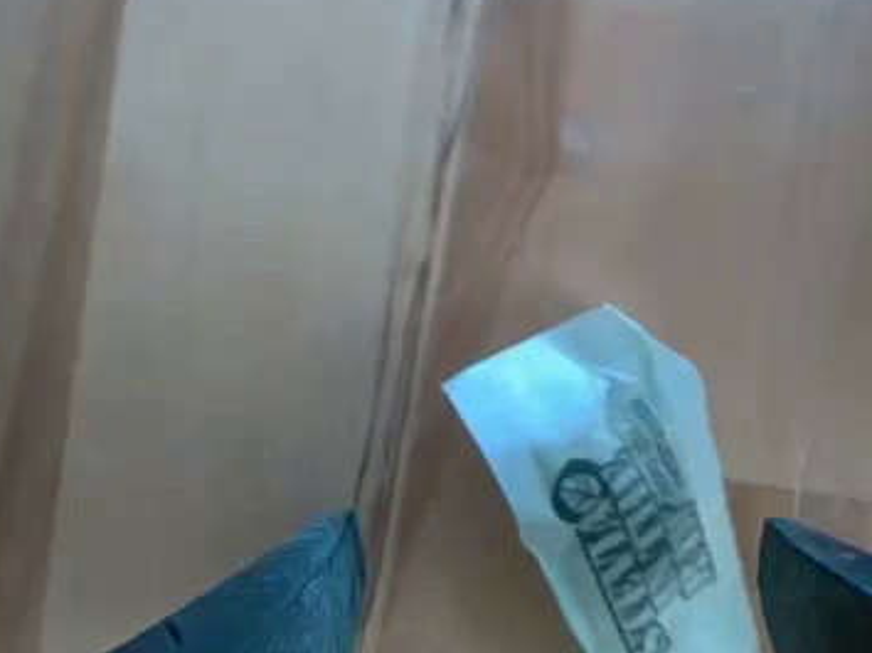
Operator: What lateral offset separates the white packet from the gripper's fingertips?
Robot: 6 millimeters right
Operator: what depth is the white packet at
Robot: approximately 109 millimeters
